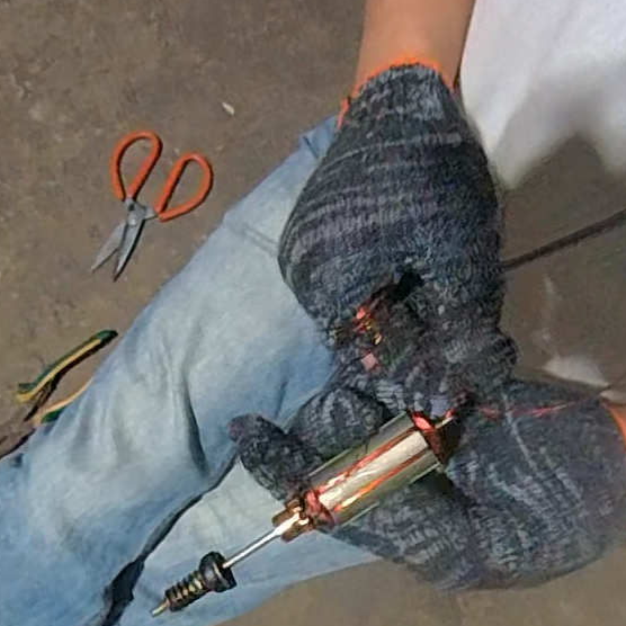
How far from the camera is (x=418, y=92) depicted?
255mm

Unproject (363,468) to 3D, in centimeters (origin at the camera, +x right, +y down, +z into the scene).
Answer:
(1.7, 5.3, 22.3)

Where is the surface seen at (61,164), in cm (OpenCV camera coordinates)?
(-31.6, -18.6, 82.0)

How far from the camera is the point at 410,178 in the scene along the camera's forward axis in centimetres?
22.7

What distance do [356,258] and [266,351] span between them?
29.4 centimetres

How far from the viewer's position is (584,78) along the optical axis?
26.0 cm

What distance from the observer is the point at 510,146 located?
1.032 ft

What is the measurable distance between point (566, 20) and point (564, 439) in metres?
0.161

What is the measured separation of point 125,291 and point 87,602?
1.292 ft

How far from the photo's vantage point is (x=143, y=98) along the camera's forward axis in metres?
0.852

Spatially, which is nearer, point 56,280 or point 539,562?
point 539,562

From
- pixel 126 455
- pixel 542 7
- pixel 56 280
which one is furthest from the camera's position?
pixel 56 280

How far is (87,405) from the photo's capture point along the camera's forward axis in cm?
51.2

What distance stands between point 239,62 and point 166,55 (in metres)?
0.098

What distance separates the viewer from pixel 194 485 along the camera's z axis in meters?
0.519

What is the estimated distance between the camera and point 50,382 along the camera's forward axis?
77.3 centimetres

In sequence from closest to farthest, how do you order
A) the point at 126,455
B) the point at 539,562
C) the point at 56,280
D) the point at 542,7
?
the point at 539,562 → the point at 542,7 → the point at 126,455 → the point at 56,280

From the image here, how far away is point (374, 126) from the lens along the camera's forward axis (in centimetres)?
24.6

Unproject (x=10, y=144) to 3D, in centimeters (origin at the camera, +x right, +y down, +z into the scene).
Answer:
(-37.6, -20.9, 81.0)

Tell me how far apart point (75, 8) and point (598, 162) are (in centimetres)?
80.5

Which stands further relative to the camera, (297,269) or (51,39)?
(51,39)

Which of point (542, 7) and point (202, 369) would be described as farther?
point (202, 369)

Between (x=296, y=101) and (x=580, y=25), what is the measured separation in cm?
67.8
